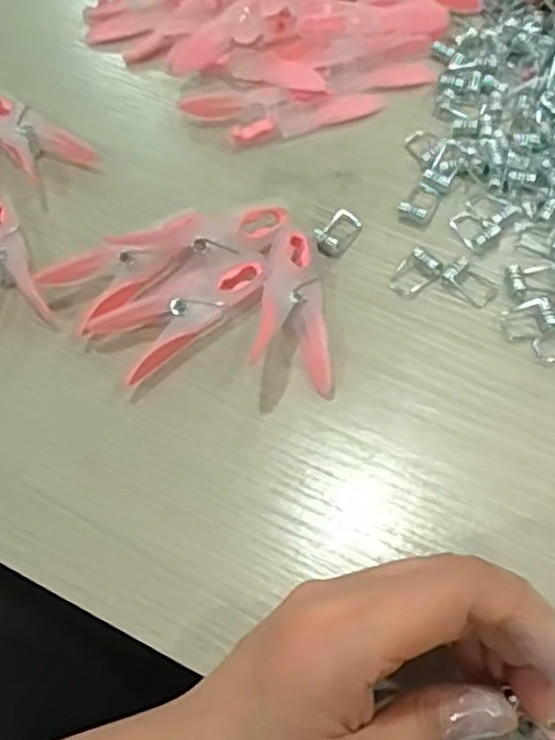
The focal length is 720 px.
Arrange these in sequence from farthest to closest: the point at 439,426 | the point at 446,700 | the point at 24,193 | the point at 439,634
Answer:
the point at 24,193
the point at 439,426
the point at 446,700
the point at 439,634

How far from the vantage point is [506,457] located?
10.62 inches

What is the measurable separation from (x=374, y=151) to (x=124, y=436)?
18.7cm

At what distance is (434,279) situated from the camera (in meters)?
0.319

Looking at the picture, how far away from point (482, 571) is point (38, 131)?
13.22 inches

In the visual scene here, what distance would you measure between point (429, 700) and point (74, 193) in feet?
0.979

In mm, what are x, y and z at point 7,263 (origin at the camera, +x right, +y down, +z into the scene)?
(-121, -47, 354)

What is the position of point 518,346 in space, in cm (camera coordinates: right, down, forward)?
(10.2, -1.0, 29.6)

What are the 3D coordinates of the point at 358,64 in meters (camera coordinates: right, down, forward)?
(0.044, -0.158, 0.390)

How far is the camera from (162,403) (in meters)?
0.313

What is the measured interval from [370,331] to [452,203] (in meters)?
0.082

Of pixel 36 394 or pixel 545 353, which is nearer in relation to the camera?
pixel 545 353

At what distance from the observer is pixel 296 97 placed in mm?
384

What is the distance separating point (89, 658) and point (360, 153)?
0.898 ft

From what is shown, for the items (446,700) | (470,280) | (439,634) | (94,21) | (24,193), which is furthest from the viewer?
(94,21)

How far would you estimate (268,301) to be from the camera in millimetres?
311

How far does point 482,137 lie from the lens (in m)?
0.353

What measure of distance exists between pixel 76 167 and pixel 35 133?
0.102ft

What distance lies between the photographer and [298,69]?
39.7cm

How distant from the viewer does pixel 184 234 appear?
0.337m

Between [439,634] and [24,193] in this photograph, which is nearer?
[439,634]

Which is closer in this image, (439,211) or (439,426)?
(439,426)

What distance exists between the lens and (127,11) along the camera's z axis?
1.495 feet
